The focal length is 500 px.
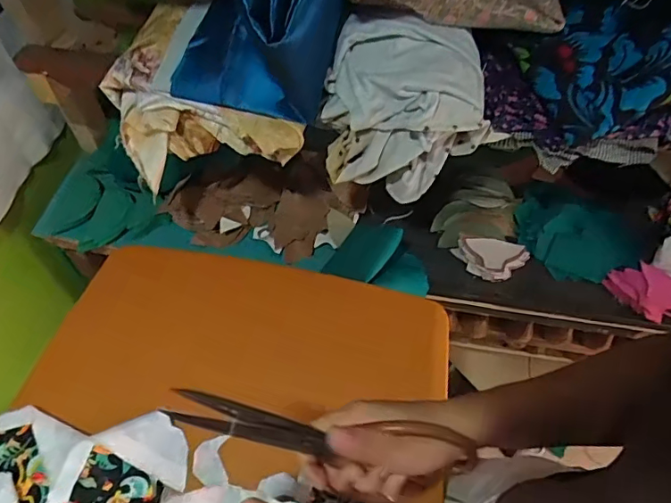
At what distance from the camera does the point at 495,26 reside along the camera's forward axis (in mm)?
577

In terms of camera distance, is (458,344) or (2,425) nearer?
(2,425)

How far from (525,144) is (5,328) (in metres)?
0.863

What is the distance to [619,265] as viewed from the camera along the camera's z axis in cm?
77.4

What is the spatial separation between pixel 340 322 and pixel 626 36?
1.524 ft

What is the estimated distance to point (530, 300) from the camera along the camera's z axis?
2.491ft

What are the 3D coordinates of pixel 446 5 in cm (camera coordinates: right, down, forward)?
(12.4, -27.4, 55.3)

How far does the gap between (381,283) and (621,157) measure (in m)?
0.355

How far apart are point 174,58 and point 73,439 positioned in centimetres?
44.5

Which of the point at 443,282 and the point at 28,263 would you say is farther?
the point at 28,263

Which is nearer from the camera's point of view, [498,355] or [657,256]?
[657,256]

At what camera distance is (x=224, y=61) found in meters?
0.580

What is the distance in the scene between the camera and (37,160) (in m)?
0.880

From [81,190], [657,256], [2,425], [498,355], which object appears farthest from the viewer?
[498,355]

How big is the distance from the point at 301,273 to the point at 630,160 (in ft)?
1.394

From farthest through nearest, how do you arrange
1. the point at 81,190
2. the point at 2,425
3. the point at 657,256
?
1. the point at 81,190
2. the point at 657,256
3. the point at 2,425

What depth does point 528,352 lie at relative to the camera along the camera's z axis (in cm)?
112.3

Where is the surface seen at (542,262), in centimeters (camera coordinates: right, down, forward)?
(32.3, 1.7, 78.2)

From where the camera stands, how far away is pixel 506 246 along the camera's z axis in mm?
766

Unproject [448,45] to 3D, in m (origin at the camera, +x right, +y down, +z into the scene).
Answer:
(0.129, -0.236, 0.567)

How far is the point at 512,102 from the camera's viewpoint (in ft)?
1.920

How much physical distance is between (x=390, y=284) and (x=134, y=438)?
40.1cm

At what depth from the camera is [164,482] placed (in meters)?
0.518
